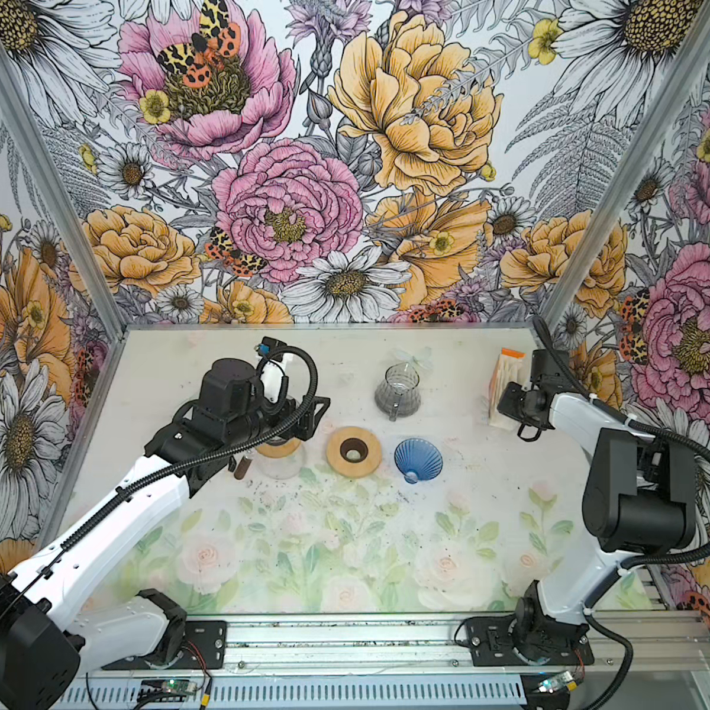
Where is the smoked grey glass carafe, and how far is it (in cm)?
(398, 397), 99.2 cm
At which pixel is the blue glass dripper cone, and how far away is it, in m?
(416, 460), 0.938 m
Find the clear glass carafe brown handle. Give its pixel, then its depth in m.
(288, 467), 0.972 m
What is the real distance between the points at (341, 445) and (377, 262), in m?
0.47
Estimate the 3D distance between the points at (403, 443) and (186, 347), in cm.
66.3
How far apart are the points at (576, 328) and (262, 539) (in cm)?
92.3
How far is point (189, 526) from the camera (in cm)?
88.5
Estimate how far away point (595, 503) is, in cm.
53.0
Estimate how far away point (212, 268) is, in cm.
113.9
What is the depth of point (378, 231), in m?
1.05
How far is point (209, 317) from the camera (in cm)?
126.7
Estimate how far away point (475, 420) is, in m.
1.06
